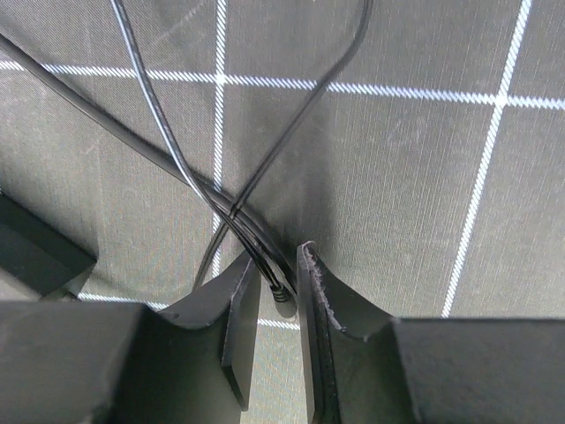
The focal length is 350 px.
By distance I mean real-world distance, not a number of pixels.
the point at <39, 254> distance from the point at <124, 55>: 9 cm
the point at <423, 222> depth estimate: 14 cm
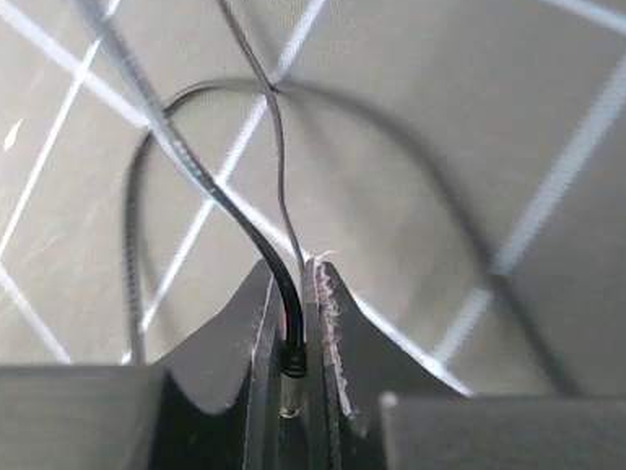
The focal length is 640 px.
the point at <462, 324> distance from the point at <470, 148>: 5 cm
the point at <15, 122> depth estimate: 31 cm
